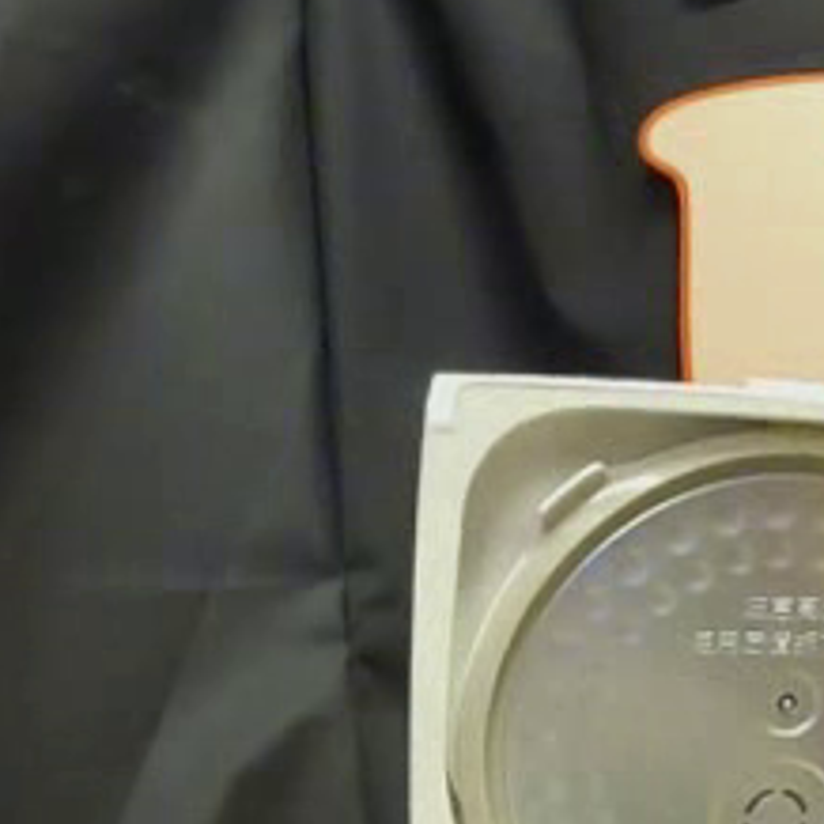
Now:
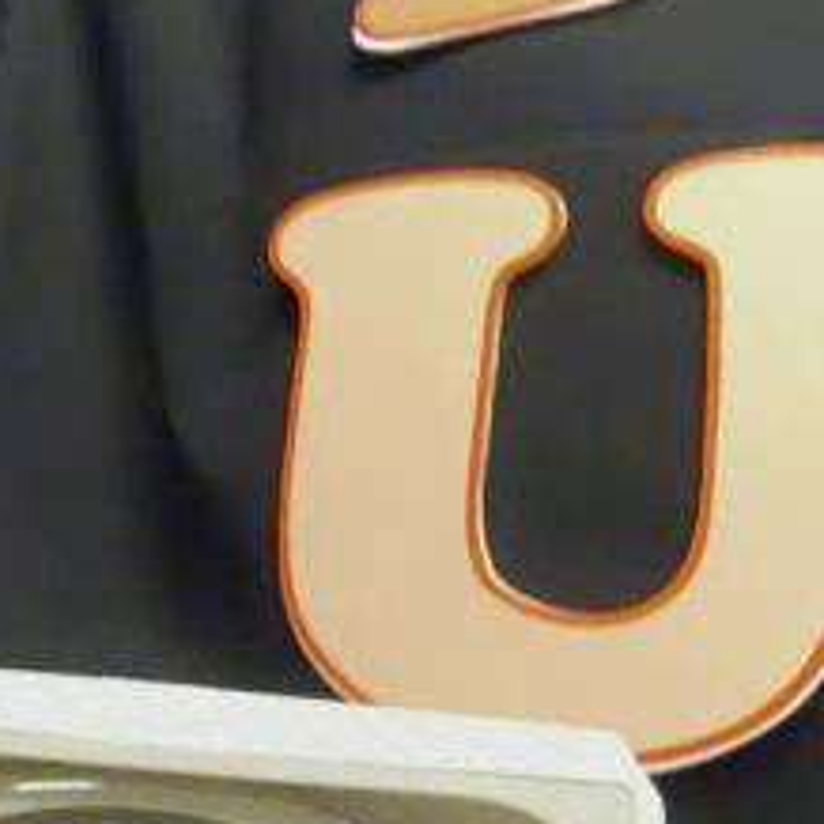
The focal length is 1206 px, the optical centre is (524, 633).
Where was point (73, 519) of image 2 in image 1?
hidden
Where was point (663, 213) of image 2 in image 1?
out of view
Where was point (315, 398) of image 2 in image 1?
[702, 261]
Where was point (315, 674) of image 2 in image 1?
hidden
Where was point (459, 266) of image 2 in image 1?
[816, 148]
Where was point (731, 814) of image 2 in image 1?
out of view
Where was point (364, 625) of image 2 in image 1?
hidden
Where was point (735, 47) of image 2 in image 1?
out of view
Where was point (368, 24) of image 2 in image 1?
out of view
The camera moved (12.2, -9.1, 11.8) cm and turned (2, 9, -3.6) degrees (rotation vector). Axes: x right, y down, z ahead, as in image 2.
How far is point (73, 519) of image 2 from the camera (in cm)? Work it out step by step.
Same point in image 1: hidden, so can't triangulate
Estimated depth ~ 71.1 cm
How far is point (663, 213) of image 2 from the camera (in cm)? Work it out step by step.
Same point in image 1: out of view, so can't triangulate
Estimated depth ~ 53.8 cm
